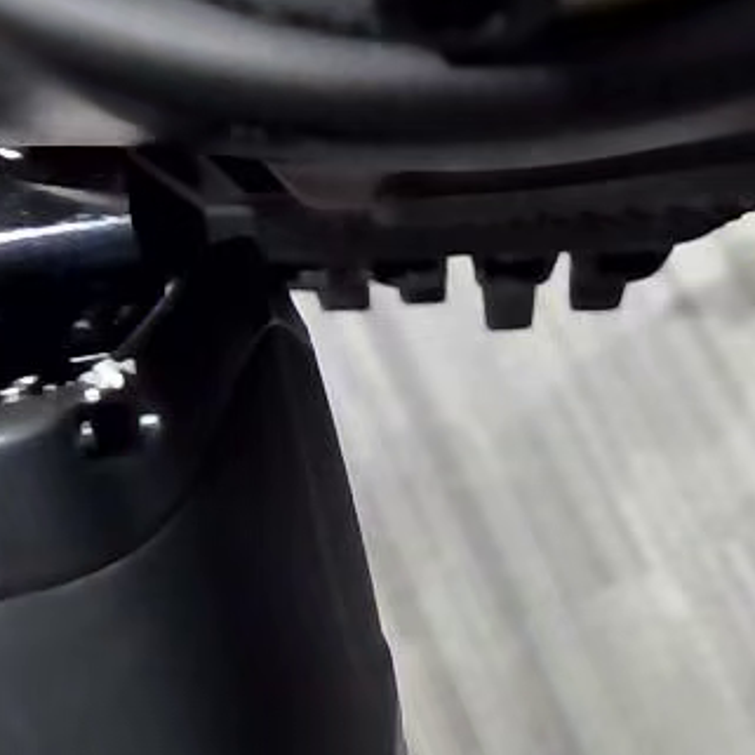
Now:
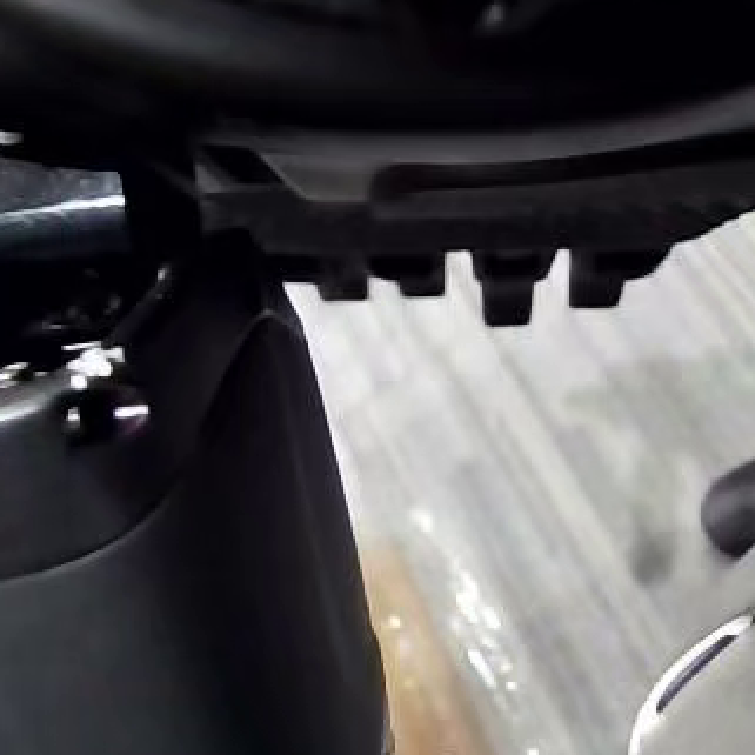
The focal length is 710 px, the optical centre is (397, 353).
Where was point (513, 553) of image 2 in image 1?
hidden
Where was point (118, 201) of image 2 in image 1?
moved
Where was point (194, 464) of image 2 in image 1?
on the gripper
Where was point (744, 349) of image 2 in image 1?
hidden
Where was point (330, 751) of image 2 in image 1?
on the gripper
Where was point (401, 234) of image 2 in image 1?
on the gripper
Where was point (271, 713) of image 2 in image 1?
on the gripper
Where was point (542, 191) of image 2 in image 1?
on the gripper
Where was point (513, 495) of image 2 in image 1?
hidden
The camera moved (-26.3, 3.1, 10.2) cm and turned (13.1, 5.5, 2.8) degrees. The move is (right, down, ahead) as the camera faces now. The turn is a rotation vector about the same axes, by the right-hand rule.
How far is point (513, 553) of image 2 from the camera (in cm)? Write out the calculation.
Match in image 1: hidden, so can't triangulate
Estimated depth ≈ 63.2 cm
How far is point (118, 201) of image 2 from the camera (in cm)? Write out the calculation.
Match in image 1: it moved, so can't triangulate
Estimated depth ≈ 5.9 cm
